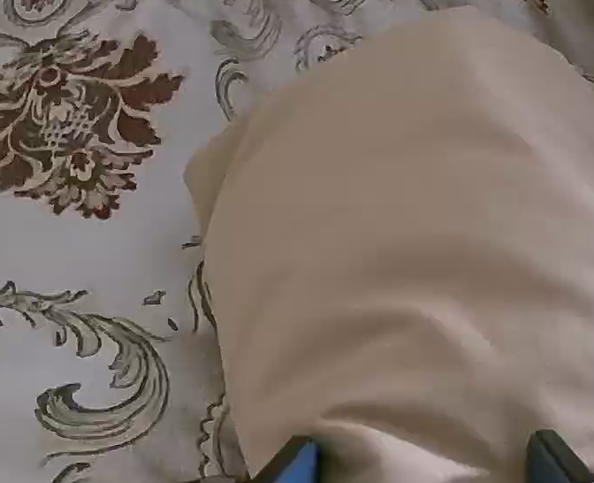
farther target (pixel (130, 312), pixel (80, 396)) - pixel (130, 312)
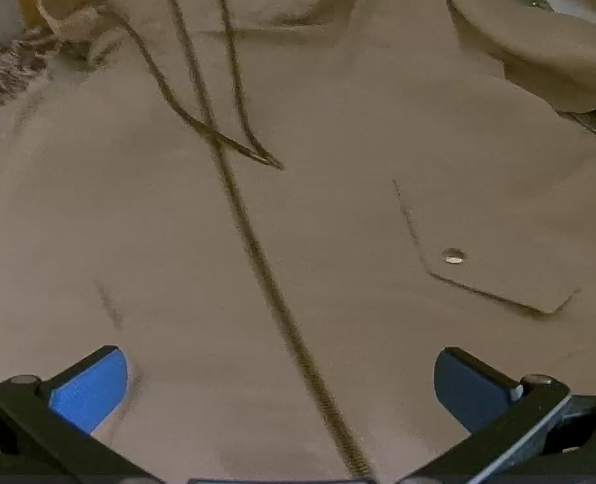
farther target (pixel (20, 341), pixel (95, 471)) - pixel (20, 341)
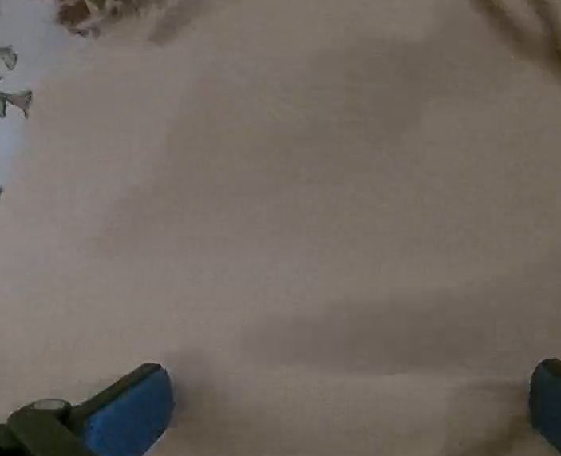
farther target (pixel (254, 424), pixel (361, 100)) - pixel (361, 100)
